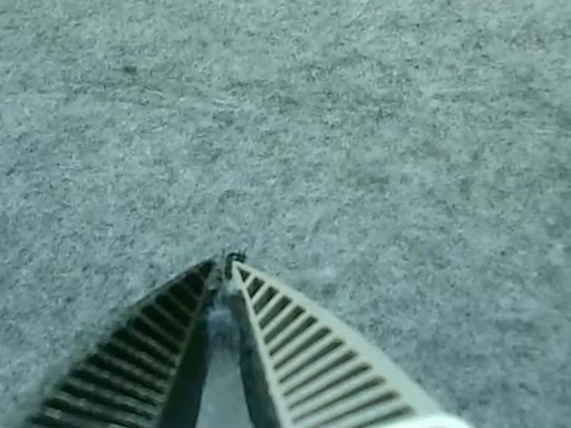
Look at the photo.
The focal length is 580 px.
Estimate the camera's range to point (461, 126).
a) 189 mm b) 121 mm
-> a
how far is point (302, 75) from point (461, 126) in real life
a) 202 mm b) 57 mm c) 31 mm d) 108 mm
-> b
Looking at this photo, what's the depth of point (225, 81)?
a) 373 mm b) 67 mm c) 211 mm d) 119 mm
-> c
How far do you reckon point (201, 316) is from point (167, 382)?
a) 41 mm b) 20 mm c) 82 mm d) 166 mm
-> b
